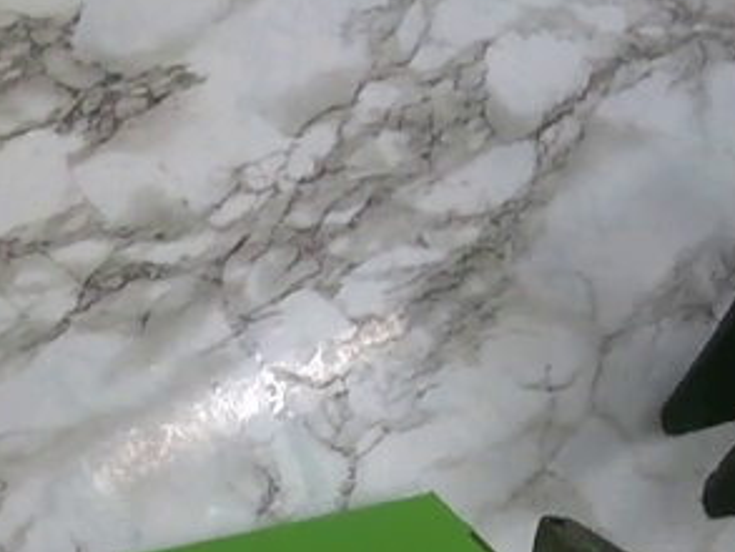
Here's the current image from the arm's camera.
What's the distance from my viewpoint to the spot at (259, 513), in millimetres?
371

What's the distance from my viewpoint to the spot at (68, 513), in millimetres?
342

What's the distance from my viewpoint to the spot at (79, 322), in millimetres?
370

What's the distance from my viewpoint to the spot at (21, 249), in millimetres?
371

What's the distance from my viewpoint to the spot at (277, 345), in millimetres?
399

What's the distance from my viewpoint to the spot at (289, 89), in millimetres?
448

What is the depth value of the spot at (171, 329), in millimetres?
383

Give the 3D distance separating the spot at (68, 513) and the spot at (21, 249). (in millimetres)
103

